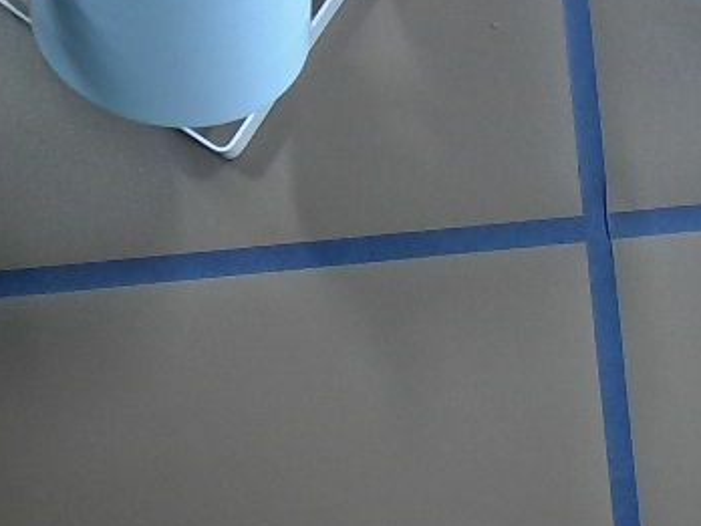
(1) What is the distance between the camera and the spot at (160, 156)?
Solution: The spot at (160, 156) sits 361 mm from the camera.
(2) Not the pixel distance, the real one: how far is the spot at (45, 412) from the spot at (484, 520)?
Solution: Straight-line distance, the spot at (45, 412) to the spot at (484, 520): 168 mm.
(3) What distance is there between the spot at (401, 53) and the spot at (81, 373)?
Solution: Straight-line distance, the spot at (401, 53) to the spot at (81, 373): 169 mm.
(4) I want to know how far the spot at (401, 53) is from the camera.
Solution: The spot at (401, 53) appears at a camera distance of 358 mm.
